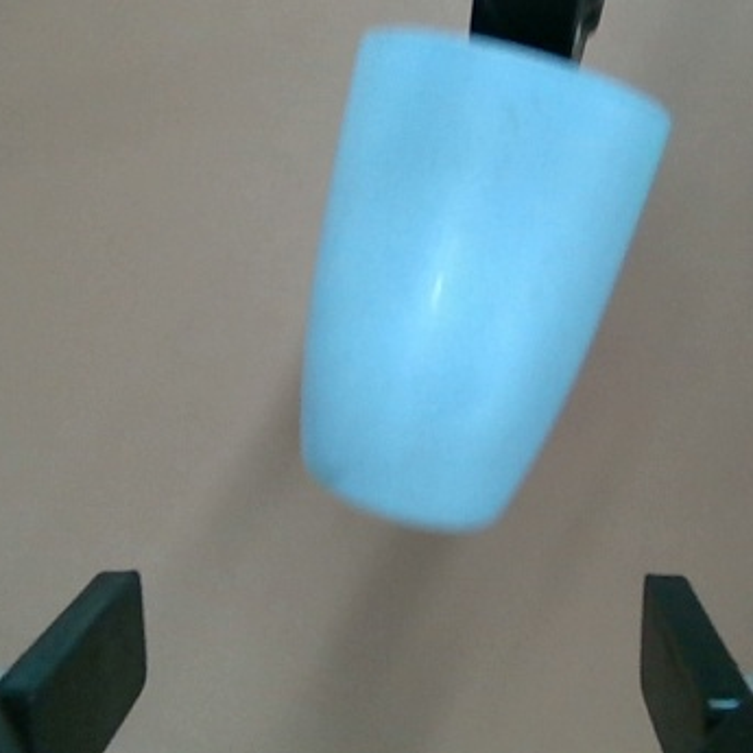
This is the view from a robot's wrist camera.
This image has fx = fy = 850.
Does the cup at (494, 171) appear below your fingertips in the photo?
Nope.
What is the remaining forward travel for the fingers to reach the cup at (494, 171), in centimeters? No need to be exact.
6 cm.
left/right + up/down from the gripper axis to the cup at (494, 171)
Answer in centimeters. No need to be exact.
2 cm to the right, 9 cm up.
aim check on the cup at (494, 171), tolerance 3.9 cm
Nope.
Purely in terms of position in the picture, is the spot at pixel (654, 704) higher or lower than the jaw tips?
Lower.
